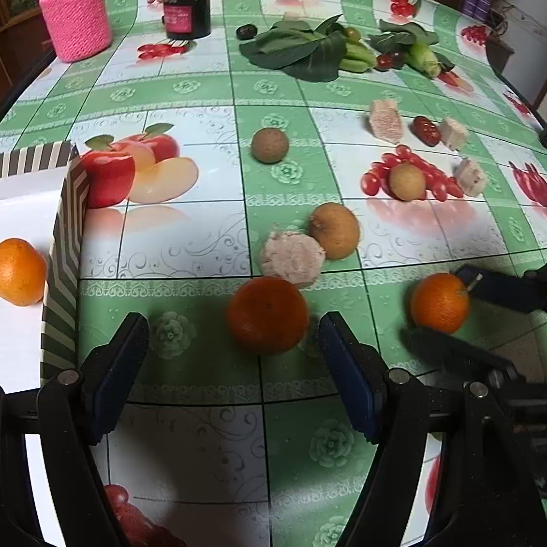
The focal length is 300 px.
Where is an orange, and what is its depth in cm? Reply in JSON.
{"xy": [267, 315], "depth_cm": 10.8}
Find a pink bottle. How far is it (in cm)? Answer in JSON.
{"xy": [77, 22], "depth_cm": 24.0}
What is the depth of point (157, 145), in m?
0.19
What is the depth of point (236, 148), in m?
0.19
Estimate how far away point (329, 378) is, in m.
0.12
